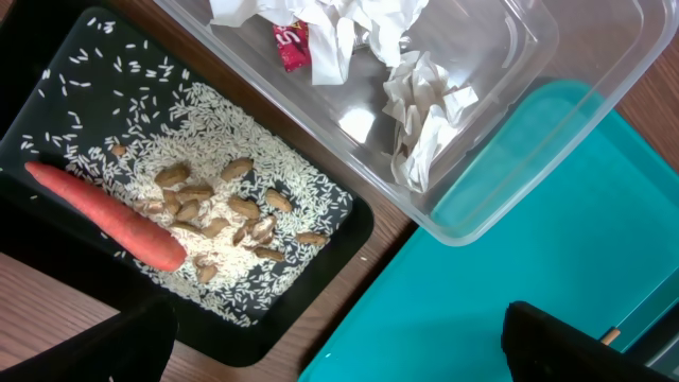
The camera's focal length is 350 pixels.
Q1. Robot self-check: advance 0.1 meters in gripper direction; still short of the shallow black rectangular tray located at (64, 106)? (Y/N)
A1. Y.

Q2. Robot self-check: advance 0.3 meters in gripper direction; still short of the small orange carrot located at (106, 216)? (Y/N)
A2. N.

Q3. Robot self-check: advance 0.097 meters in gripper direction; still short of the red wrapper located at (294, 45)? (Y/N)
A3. Y.

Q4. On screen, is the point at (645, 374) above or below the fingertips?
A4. Below.

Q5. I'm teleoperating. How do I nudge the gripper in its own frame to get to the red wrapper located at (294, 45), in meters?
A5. Left 0.030 meters; up 0.059 meters; forward 0.175 meters.

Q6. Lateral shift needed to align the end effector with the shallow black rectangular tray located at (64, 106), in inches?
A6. Left 8.0 inches.

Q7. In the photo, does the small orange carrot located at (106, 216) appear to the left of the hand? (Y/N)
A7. Y.

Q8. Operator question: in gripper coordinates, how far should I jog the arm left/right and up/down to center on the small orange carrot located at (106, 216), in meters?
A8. Left 0.179 meters; down 0.061 meters.

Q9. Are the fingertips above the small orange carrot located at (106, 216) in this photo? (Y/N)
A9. N.

